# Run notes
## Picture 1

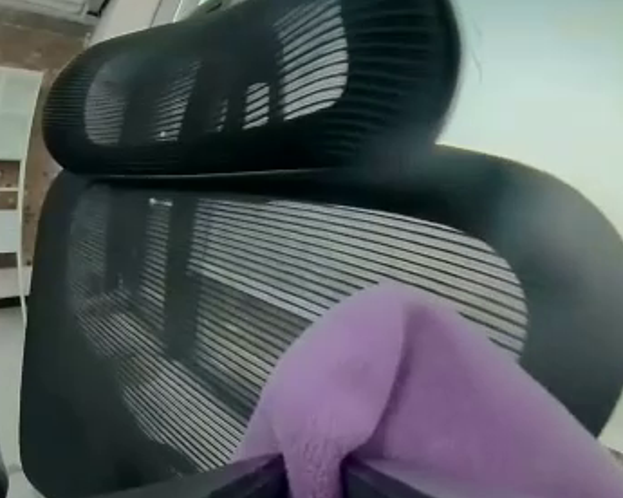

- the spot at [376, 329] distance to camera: 10.0 centimeters
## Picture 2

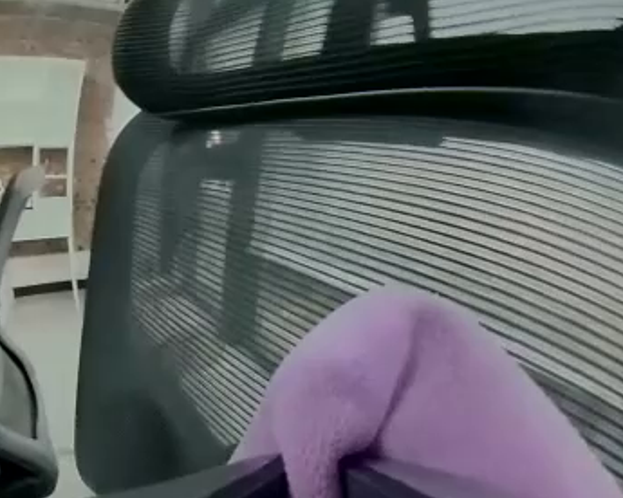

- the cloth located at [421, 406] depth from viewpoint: 8.7 centimeters
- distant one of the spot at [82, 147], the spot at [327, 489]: the spot at [82, 147]
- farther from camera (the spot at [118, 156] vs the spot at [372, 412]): the spot at [118, 156]
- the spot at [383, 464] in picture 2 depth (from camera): 7.6 centimeters
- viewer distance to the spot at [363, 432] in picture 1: 8.3 centimeters
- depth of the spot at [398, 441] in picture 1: 8.4 centimeters
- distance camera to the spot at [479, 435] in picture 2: 7.4 centimeters
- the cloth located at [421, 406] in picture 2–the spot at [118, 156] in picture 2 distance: 36.1 centimeters
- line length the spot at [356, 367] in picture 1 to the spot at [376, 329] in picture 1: 1.7 centimeters
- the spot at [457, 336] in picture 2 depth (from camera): 9.4 centimeters
